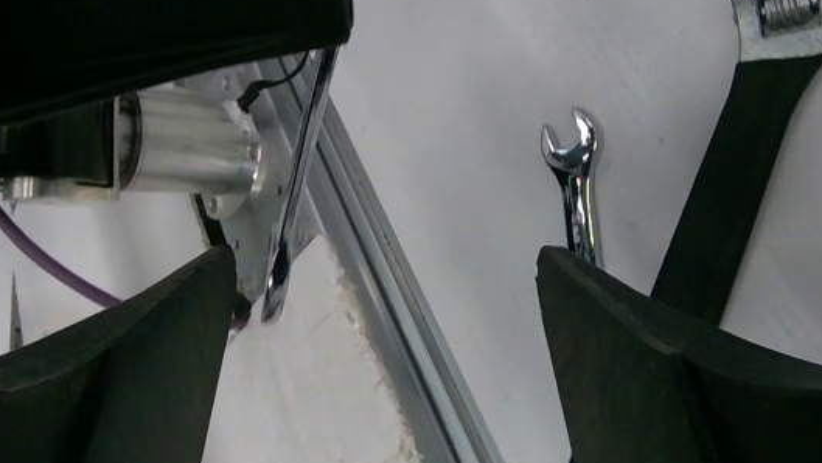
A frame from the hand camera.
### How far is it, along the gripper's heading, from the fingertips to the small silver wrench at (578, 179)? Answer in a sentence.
The approach-axis offset between the TCP and the small silver wrench at (578, 179) is 7.1 centimetres.

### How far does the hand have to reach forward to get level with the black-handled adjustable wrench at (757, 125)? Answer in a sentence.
In the gripper's forward direction, the gap from the tips to the black-handled adjustable wrench at (757, 125) measures 5.2 centimetres.

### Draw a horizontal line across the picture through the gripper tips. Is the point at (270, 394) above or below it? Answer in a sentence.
In the picture, the point at (270, 394) is below the gripper tips.

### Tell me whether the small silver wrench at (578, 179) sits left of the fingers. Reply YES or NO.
NO

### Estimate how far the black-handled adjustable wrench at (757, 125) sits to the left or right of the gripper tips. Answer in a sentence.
The left/right gap between the gripper fingers and the black-handled adjustable wrench at (757, 125) measures 11.6 centimetres right.

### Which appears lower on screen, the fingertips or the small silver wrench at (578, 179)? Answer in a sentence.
The fingertips are lower in the 2D image.

